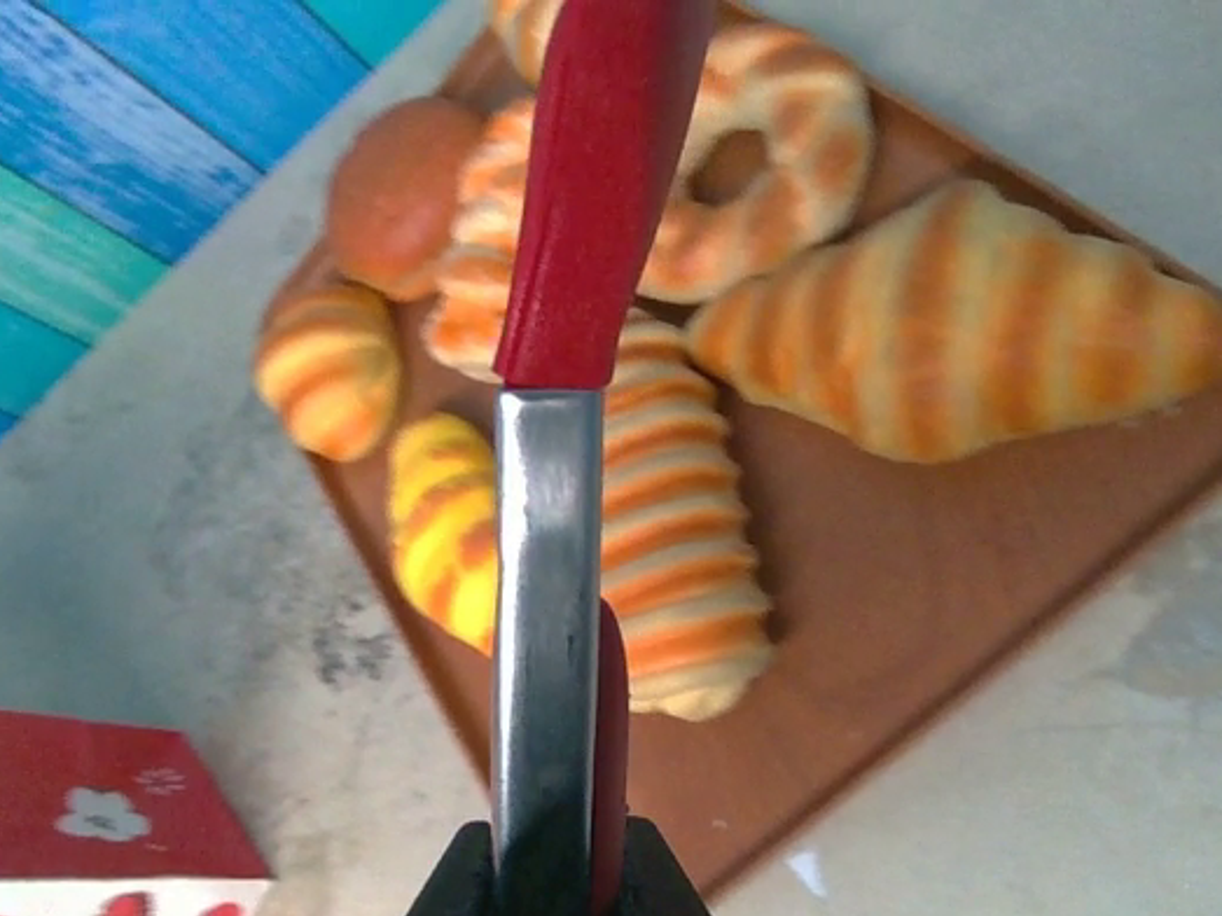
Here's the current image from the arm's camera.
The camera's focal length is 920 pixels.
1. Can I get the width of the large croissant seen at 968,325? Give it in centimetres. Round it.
7 cm
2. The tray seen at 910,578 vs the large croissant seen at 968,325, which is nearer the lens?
the large croissant
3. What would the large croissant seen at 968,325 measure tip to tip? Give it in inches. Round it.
5 in
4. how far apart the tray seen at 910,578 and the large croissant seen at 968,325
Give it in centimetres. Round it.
8 cm
